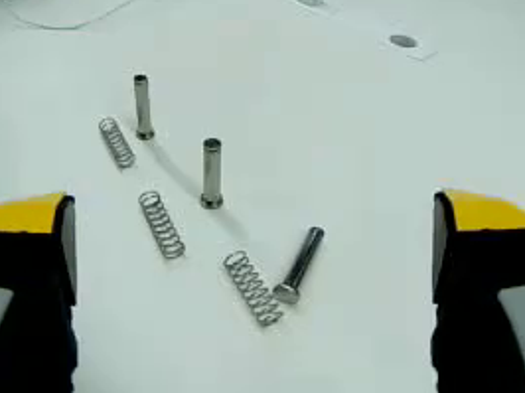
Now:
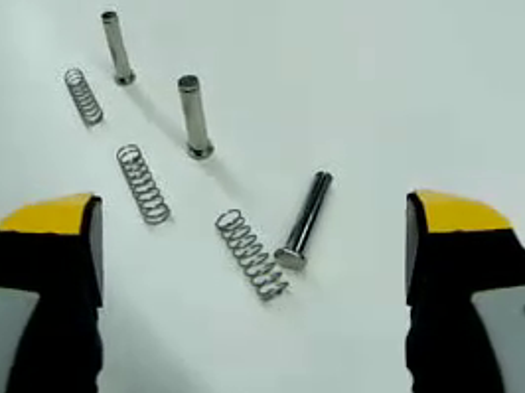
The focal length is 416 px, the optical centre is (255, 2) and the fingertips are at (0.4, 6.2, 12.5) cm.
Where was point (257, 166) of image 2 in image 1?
[261, 218]
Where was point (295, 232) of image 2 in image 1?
[291, 272]
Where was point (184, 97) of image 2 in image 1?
[206, 156]
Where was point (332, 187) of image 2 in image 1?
[324, 240]
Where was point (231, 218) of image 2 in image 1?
[237, 258]
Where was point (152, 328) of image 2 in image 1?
[163, 345]
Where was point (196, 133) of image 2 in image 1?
[210, 187]
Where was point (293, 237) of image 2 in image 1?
[289, 277]
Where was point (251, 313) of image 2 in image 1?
[250, 338]
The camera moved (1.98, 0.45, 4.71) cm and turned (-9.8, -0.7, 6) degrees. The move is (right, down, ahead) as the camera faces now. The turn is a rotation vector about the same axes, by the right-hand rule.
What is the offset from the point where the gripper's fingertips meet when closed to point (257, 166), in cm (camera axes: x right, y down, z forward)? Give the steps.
Same point in image 1: (261, 218)
Lens distortion: too large to triangulate
Depth ≈ 23.5 cm
Right of the camera ≈ 0.1 cm
Down from the camera ≈ 9.8 cm
From the fingertips = (right, down, depth) - fingertips = (0.1, 9.8, 23.5) - (0.4, 6.2, 12.5) = (-0.3, 3.6, 11.0) cm
Between the fingers? no
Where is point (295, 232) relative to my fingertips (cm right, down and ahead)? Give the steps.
Same point in image 1: (291, 272)
Lens distortion: too large to triangulate
Depth ≈ 18.8 cm
Right of the camera ≈ 2.0 cm
Down from the camera ≈ 11.7 cm
From the fingertips = (right, down, depth) - fingertips = (2.0, 11.7, 18.8) - (0.4, 6.2, 12.5) = (1.6, 5.5, 6.3) cm
Between the fingers? no
